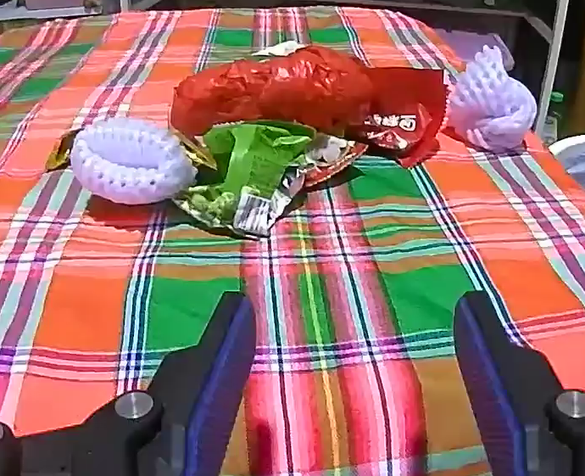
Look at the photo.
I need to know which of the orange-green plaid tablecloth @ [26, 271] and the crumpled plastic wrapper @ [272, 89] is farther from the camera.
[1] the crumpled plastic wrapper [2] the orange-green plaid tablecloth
[1] the crumpled plastic wrapper
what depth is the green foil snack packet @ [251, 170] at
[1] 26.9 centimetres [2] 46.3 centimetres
[1] 26.9 centimetres
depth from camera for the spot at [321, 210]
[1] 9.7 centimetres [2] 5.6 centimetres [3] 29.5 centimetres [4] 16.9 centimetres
[3] 29.5 centimetres
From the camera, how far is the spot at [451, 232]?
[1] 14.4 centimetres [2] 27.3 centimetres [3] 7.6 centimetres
[2] 27.3 centimetres
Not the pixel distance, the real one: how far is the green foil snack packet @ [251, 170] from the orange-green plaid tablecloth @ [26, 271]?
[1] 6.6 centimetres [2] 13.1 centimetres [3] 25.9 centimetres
[2] 13.1 centimetres
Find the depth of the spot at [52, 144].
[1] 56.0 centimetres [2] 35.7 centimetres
[2] 35.7 centimetres
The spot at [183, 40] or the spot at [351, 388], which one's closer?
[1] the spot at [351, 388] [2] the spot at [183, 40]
[1] the spot at [351, 388]
